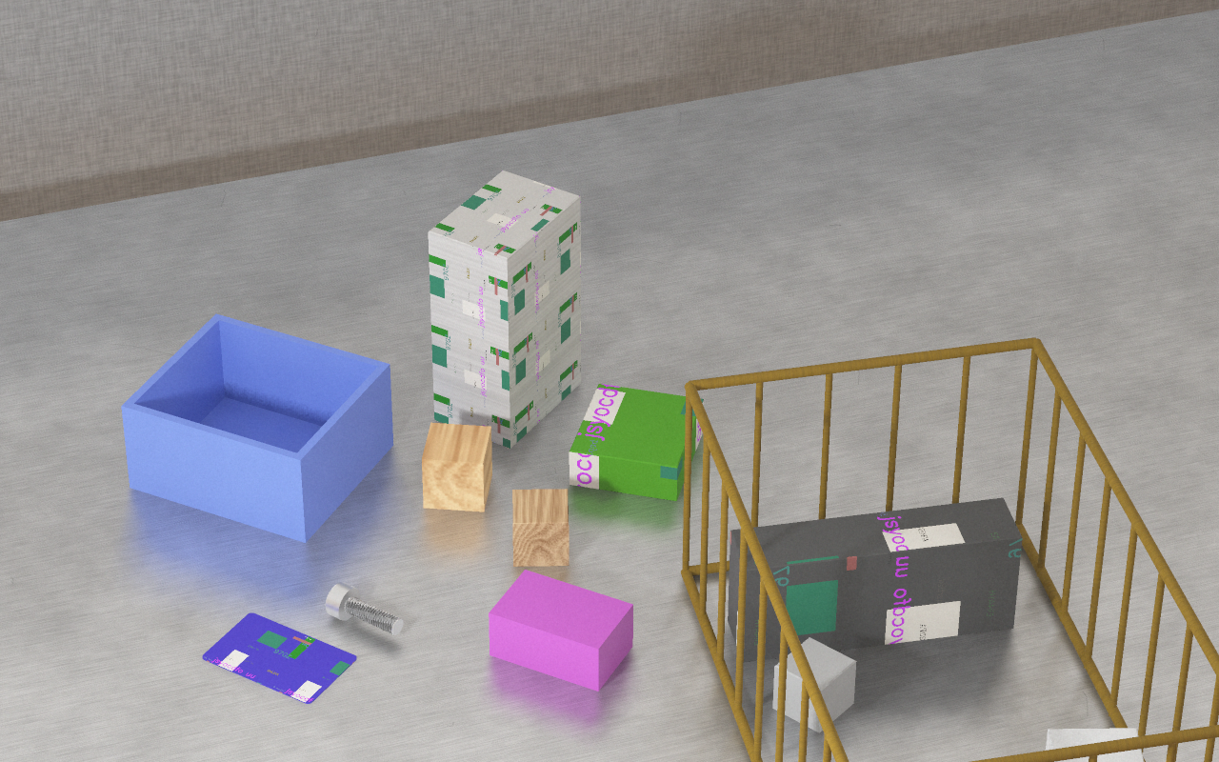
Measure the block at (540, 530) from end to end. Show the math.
Real size ≈ 5.1 cm
Opposite edges: (540, 490), (540, 566)
Apparent size = 566 - 490 = 76 px
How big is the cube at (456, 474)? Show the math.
Real size ≈ 5.7 cm
Opposite edges: (454, 509), (459, 425)
Apparent size = sqrt((459 - 454)^2 + (509 - 425)^2) = 84 px
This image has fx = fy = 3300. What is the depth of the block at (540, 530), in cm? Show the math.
Depth = focal length * real size / apparent size = 3300 * 5.1 / 76 = 221.4 cm
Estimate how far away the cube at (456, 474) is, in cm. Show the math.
Depth = focal length * real size / apparent size = 3300 * 5.7 / 84 = 223.9 cm
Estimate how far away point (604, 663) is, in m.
2.082
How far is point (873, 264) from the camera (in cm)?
248.4
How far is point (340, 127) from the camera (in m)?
2.717
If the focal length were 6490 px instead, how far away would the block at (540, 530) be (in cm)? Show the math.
Depth = focal length * real size / apparent size = 6490 * 5.1 / 76 = 435.5 cm
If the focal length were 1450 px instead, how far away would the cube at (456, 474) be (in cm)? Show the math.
Depth = focal length * real size / apparent size = 1450 * 5.7 / 84 = 98.4 cm
